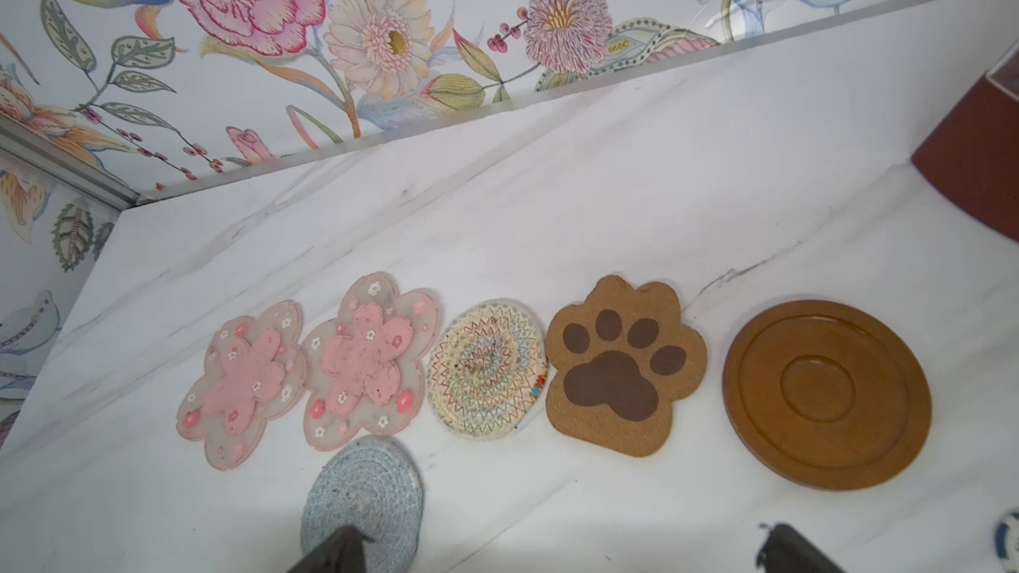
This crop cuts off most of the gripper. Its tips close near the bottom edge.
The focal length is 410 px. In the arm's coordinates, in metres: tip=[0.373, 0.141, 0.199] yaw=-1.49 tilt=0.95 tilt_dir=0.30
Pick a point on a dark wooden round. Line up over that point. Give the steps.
Dark wooden round: pixel (827, 393)
Going straight down, the gripper lands at: (641, 533)
Offset right in the picture ≈ 0.119 m
Offset up in the picture ≈ 0.072 m
Picture right, in the arm's axes = (cos(yaw), sin(yaw)) = (cos(-1.49), sin(-1.49)) = (0.081, -0.997)
Picture up, in the arm's axes = (-sin(yaw), cos(yaw)) = (0.997, 0.081)
Move = offset right · picture right + offset up · picture up = 0.119 · (0.081, -0.997) + 0.072 · (0.997, 0.081) = (0.081, -0.113) m
Goal = tip + move = (0.373, 0.141) + (0.081, -0.113) = (0.454, 0.028) m
Distance to move = √(0.081² + (-0.113)²) = 0.139 m
Lined up to begin with (within 0.02 m)? 0.139 ≥ 0.02, so no
